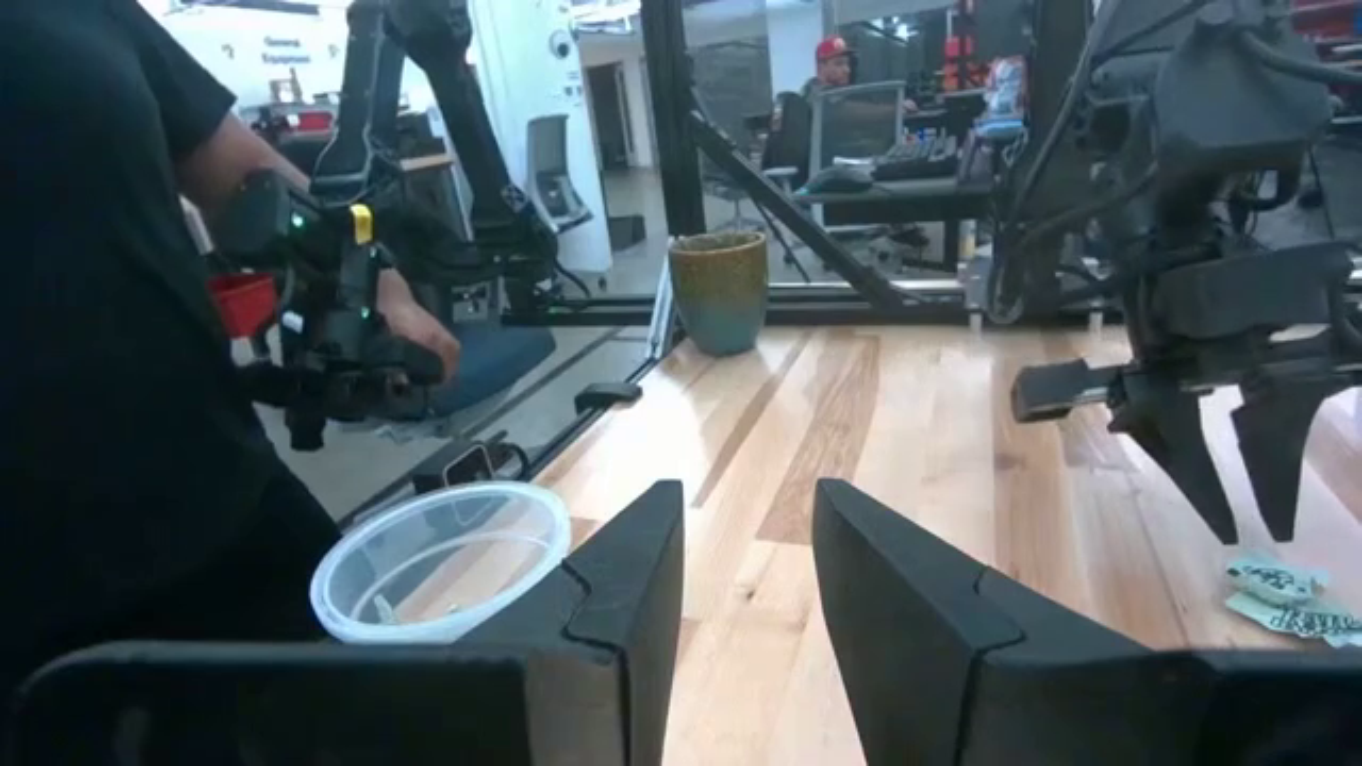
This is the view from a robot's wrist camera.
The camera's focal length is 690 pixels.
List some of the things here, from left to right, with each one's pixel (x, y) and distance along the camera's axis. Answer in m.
clear plastic bowl: [430, 569], 0.332 m
brown ceramic pot: [720, 281], 0.676 m

